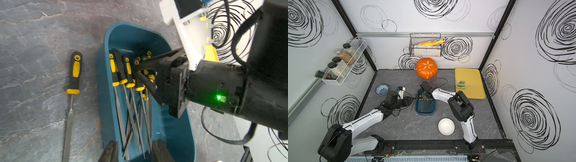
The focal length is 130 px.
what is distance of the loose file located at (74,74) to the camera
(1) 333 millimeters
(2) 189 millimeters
(2) 189 millimeters
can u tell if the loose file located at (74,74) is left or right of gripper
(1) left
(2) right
(1) left
